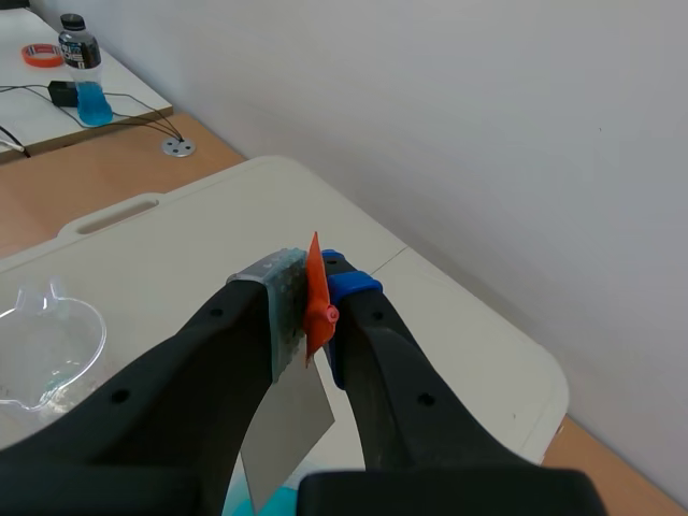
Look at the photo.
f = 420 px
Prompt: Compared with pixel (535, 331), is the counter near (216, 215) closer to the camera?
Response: yes

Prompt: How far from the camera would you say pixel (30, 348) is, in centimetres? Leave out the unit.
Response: 37.5

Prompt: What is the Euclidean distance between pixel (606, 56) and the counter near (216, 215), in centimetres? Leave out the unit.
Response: 49.6

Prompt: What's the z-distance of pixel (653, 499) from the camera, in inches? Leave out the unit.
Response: 25.8

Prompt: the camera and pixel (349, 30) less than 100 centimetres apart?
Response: yes

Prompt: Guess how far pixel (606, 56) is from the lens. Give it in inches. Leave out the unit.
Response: 17.8

